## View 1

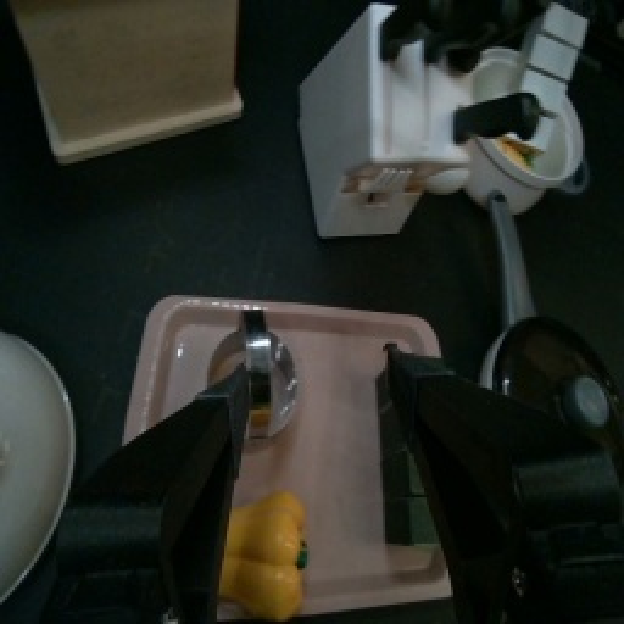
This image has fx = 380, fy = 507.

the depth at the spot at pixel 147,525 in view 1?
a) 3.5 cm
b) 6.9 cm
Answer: b) 6.9 cm
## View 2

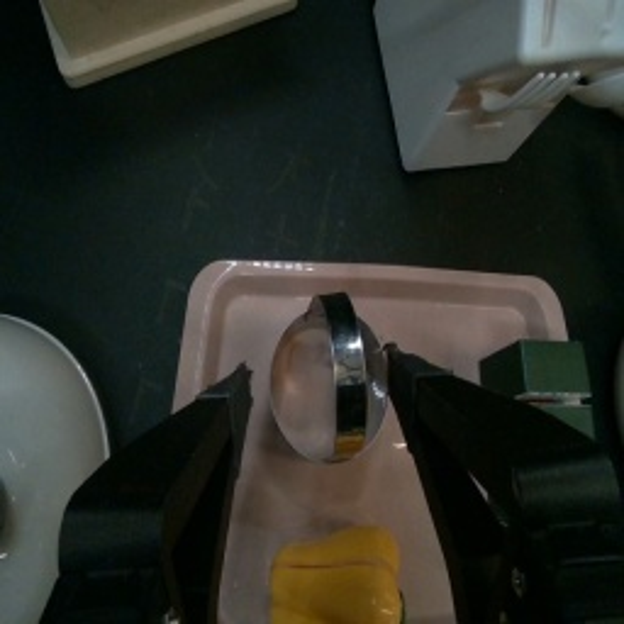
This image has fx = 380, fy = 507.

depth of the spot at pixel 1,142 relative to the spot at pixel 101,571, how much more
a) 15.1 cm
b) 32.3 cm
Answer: a) 15.1 cm
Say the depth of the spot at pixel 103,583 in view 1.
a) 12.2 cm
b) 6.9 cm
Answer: b) 6.9 cm
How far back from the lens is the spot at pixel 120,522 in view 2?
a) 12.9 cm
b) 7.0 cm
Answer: b) 7.0 cm
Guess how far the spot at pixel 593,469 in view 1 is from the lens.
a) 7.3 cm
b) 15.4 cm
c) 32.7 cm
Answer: a) 7.3 cm
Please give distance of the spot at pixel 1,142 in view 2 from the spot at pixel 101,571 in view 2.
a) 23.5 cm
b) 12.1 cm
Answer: a) 23.5 cm
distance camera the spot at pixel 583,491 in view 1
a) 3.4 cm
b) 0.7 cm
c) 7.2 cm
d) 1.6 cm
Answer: c) 7.2 cm
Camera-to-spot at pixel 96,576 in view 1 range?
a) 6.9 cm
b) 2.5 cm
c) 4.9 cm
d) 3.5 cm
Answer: a) 6.9 cm
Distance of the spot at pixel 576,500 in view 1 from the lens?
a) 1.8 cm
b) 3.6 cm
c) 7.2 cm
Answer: c) 7.2 cm
